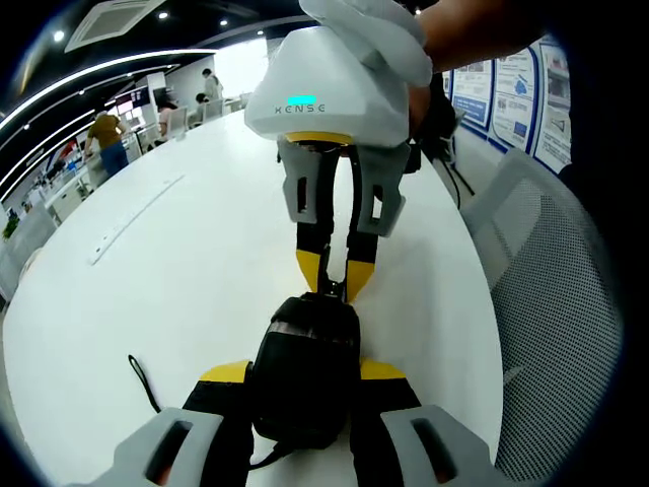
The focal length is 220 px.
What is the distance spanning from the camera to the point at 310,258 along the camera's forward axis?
6.73 inches

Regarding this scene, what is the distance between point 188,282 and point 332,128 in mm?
213

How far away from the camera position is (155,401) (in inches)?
4.57

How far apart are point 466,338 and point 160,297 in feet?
1.031

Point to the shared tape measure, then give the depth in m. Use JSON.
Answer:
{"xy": [304, 370], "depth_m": 0.074}

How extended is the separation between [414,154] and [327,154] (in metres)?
0.059

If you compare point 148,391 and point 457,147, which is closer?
point 148,391

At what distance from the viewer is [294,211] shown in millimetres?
161

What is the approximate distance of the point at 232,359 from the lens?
15.2 cm

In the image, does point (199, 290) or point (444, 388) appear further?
point (199, 290)

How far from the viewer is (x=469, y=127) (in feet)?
4.954

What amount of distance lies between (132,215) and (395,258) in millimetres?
481

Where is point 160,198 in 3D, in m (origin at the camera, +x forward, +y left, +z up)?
(0.357, 0.313, 0.123)

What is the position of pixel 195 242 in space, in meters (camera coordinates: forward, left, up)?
(0.252, 0.151, 0.019)

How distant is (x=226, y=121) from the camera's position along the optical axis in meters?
0.995

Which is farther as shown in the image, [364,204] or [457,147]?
[457,147]

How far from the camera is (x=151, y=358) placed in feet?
0.473

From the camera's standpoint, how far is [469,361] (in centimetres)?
13.6
